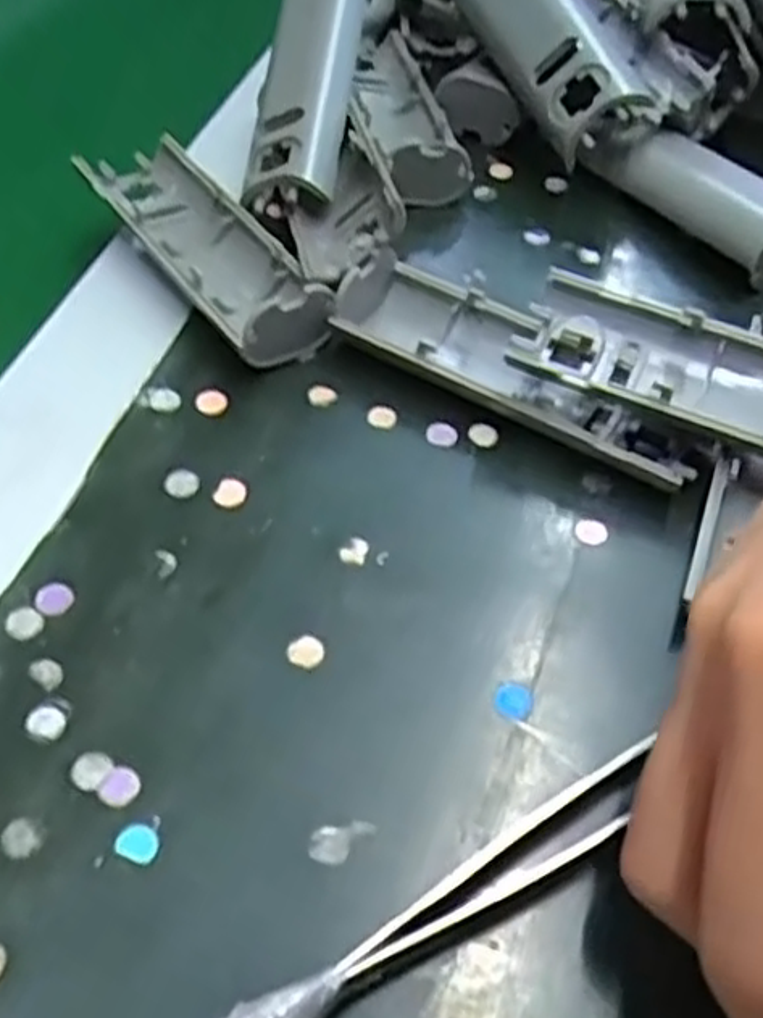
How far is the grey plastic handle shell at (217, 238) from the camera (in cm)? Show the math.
Edges: (77, 156), (286, 364)
True span ≈ 8.9 cm
Span in pixels = sqrt((286 - 77)^2 + (364 - 156)^2) = 295 px
Focal length ≈ 980 px
Depth = focal length * true span / span in pixels = 980 * 8.9 / 295 = 29.6 cm
